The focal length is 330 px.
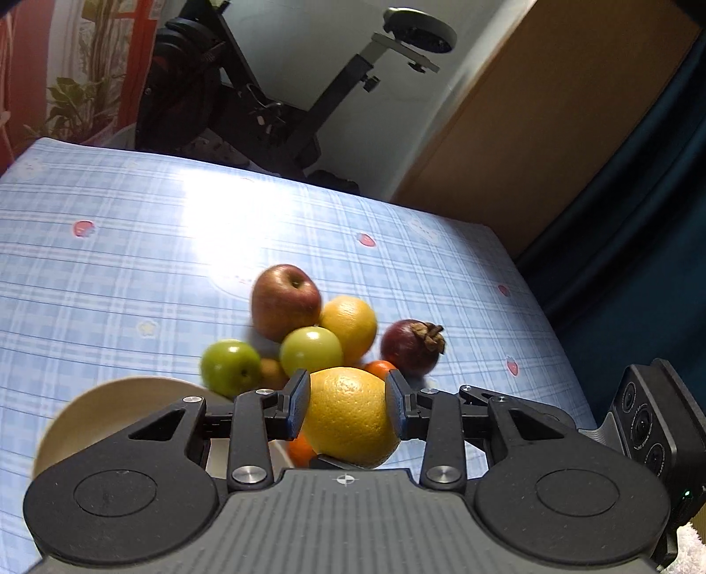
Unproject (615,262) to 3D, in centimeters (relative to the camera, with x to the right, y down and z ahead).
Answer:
(54.5, -7.4, 50.3)

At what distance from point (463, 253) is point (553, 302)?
29.0 cm

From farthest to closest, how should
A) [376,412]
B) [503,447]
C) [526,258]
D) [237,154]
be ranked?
[237,154] > [526,258] > [376,412] > [503,447]

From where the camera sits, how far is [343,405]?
0.486ft

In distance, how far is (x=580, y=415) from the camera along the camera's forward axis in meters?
0.43

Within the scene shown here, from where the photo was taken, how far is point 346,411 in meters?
0.15

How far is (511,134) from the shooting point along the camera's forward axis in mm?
525

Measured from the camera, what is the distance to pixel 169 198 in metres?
0.34

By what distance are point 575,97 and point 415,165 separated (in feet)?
1.24

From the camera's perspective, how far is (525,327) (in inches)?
19.59

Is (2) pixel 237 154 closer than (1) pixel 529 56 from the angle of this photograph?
No

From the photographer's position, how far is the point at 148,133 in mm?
941

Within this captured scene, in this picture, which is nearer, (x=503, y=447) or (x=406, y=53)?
(x=503, y=447)

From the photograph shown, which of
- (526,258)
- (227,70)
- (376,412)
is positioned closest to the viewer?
(376,412)

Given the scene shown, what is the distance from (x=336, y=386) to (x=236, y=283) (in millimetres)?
198

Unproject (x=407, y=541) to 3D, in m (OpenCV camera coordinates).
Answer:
(0.010, 0.039, 0.042)

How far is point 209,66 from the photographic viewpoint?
773 millimetres

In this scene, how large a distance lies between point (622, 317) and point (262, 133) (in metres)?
1.06

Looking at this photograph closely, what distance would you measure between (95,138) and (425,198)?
935 mm

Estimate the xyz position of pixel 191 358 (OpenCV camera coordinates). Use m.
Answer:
(-0.128, 0.049, 0.249)

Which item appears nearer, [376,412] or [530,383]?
[376,412]

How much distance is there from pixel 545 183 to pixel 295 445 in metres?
0.67

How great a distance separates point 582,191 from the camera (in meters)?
0.56
